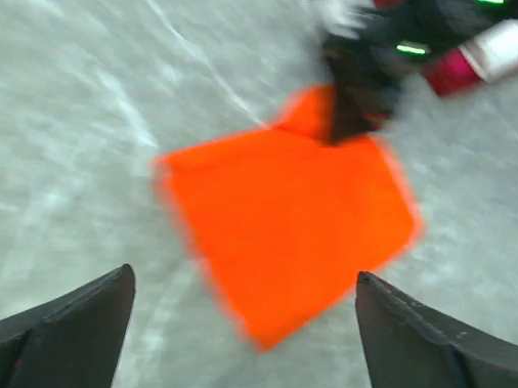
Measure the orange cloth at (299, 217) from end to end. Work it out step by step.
Actual size: about 20.2 cm
Edge pixels: (250, 131), (344, 295)
Size in pixels = sqrt((344 - 250)^2 + (295 - 131)^2) = 189 px
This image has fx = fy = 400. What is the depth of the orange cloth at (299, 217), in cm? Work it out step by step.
Depth = focal length * actual size / size in pixels = 400 * 20.2 / 189 = 42.8 cm
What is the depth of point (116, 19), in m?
0.440
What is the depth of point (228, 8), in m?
0.485
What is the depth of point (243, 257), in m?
0.397
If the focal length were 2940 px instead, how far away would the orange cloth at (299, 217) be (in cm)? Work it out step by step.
Depth = focal length * actual size / size in pixels = 2940 * 20.2 / 189 = 314.2 cm
